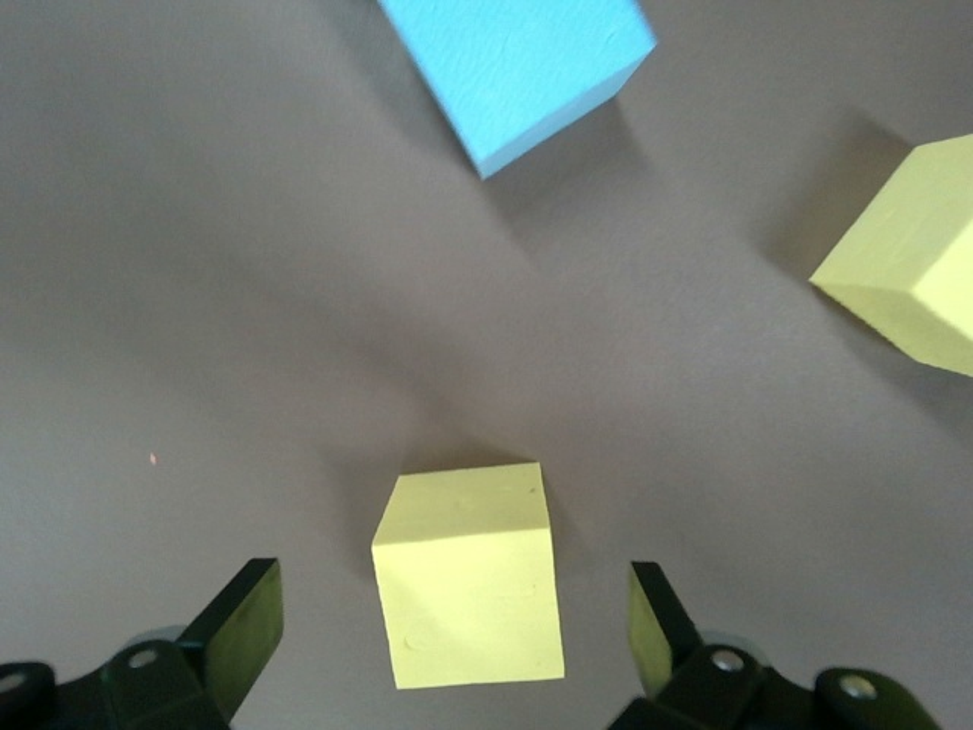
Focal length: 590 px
(1) I need the width of the yellow block located at (461, 546). (Unit: millimeters)
Solution: Just about 62 millimeters.
(2) Say which is more distant from the camera: the light blue block located at (511, 69) or the yellow block located at (461, 546).
Solution: My answer is the yellow block.
